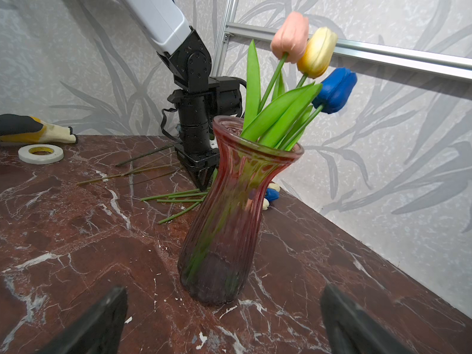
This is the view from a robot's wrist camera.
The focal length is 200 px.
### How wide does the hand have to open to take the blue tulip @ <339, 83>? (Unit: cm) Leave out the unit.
3.1

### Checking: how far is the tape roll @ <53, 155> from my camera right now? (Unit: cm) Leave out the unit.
43.8

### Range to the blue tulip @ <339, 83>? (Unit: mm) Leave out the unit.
206

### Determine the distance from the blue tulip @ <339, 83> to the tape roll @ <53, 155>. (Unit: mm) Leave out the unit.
542

